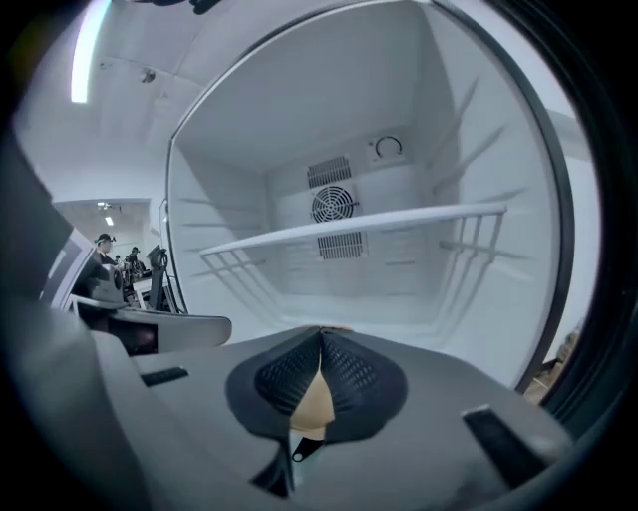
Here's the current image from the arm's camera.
How far does the camera sit from the point at column 213, row 341 in centimeters? Answer: Looking through the camera, the point at column 213, row 341 is about 12.4cm away.
What distance separates the point at column 256, row 315 from the camera in centimeters? Answer: The z-distance from the camera to the point at column 256, row 315 is 30.4cm.
Find the depth of the point at column 437, row 338. (in centimeters) Answer: Looking through the camera, the point at column 437, row 338 is about 19.9cm away.
